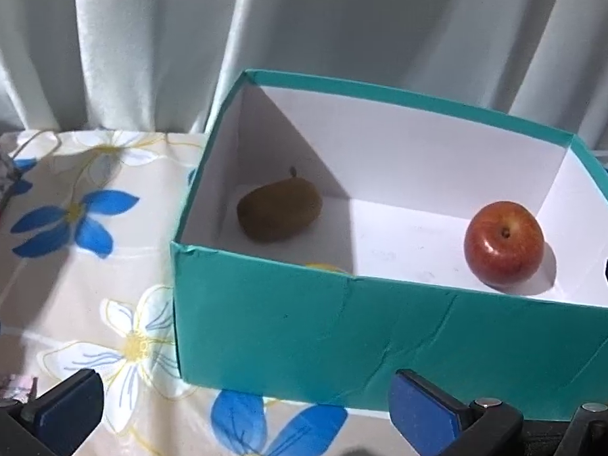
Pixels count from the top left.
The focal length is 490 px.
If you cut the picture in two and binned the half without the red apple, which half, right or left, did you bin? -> Left.
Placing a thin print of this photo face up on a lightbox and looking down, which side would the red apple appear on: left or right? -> Right.
